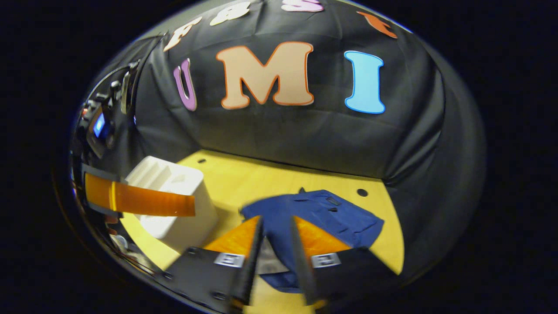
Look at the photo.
Estimate how far from the lens the bookshelf at pixel 199,200 is. In m, please.

0.282m

Estimate how far from the lens point 265,190 is. In m, please.

0.509m

Estimate how far from the lens point 306,76 is. In m, please.

0.402m

